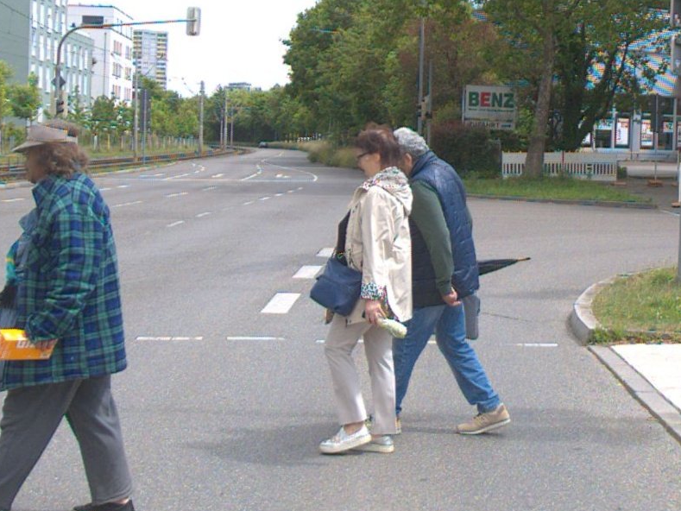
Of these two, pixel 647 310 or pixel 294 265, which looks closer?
pixel 647 310

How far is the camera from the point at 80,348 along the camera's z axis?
5527mm

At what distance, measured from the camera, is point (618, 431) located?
7668 millimetres

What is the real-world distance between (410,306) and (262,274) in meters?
8.96

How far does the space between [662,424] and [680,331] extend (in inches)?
129

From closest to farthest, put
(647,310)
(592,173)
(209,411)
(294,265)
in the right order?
(209,411), (647,310), (294,265), (592,173)

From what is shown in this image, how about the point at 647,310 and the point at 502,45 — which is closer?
the point at 647,310

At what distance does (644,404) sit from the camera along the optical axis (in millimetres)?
8434

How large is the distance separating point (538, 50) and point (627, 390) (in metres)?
45.7

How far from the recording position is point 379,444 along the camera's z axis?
7101 millimetres

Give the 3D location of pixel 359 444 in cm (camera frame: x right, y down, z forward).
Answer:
(10, 91, 711)

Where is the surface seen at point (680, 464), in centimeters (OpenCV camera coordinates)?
(170, 100, 697)

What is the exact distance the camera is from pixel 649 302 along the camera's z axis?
40.7ft

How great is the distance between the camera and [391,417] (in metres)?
7.08

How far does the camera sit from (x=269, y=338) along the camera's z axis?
11091mm

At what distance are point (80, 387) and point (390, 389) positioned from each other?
6.39 ft

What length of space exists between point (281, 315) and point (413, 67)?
4760 centimetres

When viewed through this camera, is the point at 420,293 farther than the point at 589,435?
No

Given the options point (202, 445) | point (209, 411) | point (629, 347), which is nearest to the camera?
point (202, 445)

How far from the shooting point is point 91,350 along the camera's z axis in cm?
556

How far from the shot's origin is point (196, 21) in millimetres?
52738

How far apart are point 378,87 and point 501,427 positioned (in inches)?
2272

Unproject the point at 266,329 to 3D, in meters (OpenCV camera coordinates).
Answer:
(-0.60, 0.57, 11.52)
